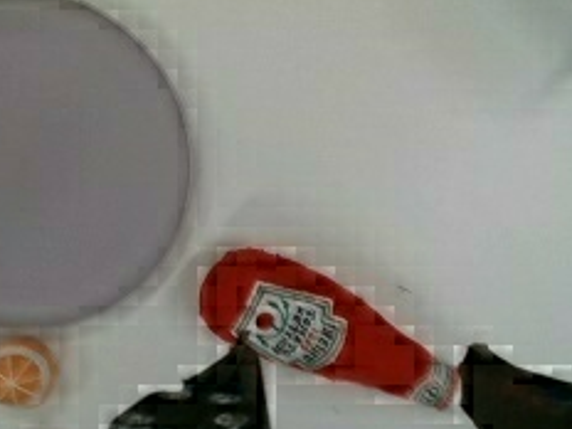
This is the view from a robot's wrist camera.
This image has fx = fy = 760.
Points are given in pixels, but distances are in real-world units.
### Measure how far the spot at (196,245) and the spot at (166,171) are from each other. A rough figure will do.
Just about 6 cm.

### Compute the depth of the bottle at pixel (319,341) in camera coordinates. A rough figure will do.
The bottle at pixel (319,341) sits about 55 cm away.

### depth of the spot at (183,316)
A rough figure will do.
It's about 58 cm away.

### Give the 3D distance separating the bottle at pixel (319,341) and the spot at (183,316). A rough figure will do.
Straight line: 11 cm.

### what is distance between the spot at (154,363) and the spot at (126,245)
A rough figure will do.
Roughly 10 cm.

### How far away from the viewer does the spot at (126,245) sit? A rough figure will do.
The depth is 56 cm.

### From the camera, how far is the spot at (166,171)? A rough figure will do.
The camera is 56 cm from the spot at (166,171).

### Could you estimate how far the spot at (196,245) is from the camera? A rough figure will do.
The depth is 58 cm.

